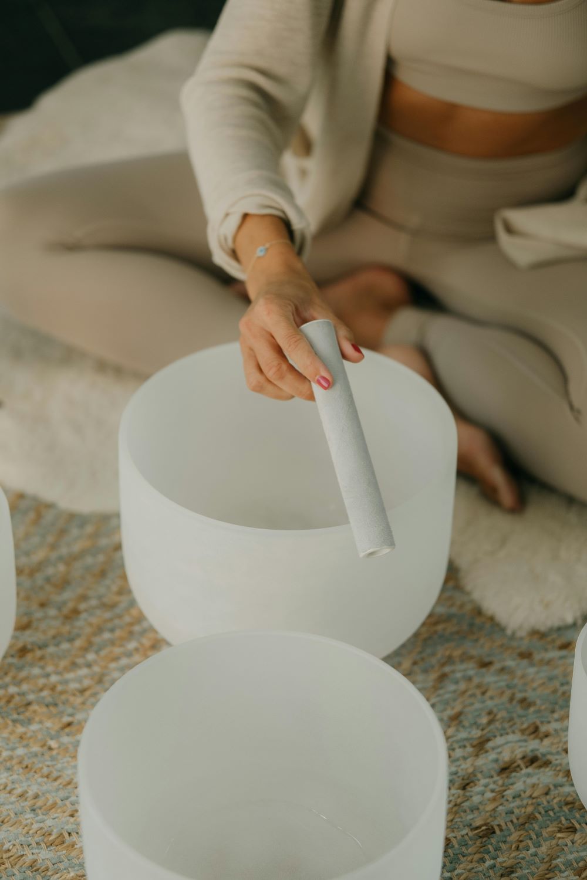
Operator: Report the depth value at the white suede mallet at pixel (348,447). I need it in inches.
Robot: around 43.4 inches
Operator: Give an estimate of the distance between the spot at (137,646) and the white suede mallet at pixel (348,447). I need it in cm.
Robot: around 30.1 centimetres
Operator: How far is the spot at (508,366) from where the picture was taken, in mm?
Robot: around 1427 millimetres
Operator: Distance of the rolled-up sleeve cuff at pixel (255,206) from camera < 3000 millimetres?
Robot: yes
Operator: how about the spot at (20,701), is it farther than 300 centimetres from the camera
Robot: no
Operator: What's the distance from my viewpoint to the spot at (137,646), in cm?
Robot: around 128.4 centimetres
